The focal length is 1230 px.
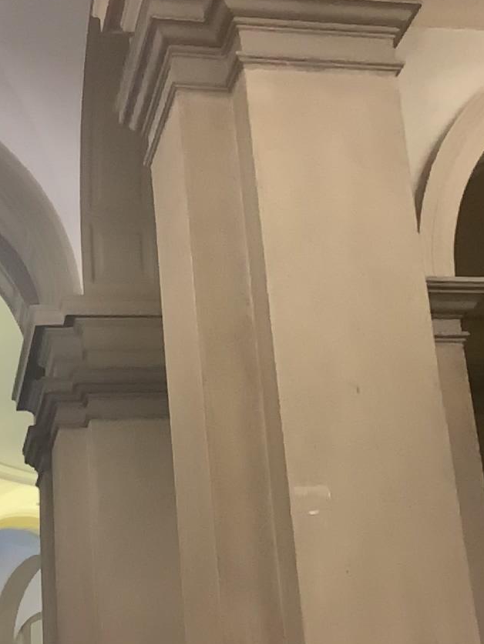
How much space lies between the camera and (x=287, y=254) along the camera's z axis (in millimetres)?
3821

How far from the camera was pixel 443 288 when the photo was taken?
4.02m

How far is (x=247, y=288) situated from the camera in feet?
12.4

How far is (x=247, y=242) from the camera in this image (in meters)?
3.83

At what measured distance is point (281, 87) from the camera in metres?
4.04

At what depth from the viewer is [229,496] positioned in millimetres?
3754

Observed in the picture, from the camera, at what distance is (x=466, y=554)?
3607 mm

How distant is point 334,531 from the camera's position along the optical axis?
3.53m

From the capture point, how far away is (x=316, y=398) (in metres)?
3.67
